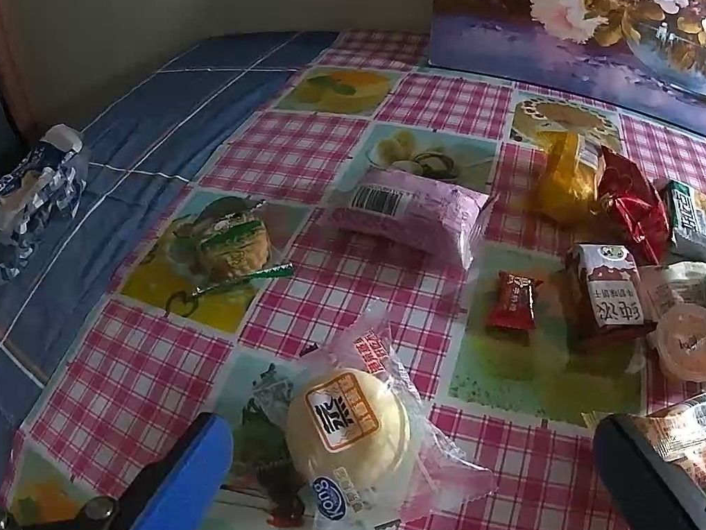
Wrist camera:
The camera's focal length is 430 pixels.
(1) Please check if the pink packet seen at (426, 214)'s width goes beyond 1 inch. (yes/no)
Solution: Yes.
(2) How long is the pink packet seen at (426, 214) in reality? In inches, please. Leave out the unit.
Solution: 3.6
(3) What's the depth to the small red packet seen at (514, 311)? In inches, please. Leave out the unit.
Solution: 9.7
